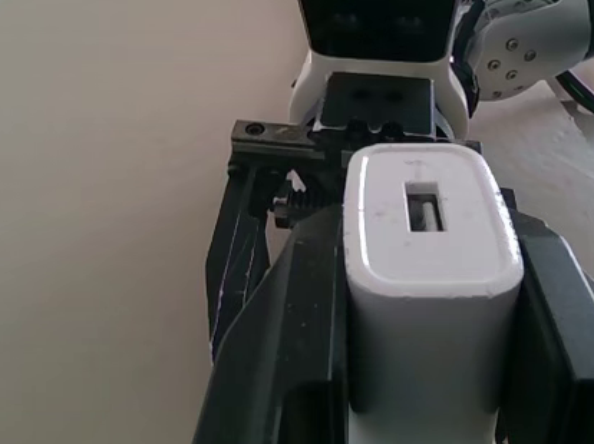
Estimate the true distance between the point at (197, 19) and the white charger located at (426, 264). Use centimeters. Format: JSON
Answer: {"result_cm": 38.7}
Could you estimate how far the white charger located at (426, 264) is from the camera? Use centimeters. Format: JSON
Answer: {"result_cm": 7.0}
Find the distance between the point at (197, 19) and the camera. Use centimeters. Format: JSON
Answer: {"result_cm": 41.4}
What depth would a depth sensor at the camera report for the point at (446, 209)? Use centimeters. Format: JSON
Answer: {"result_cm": 7.7}
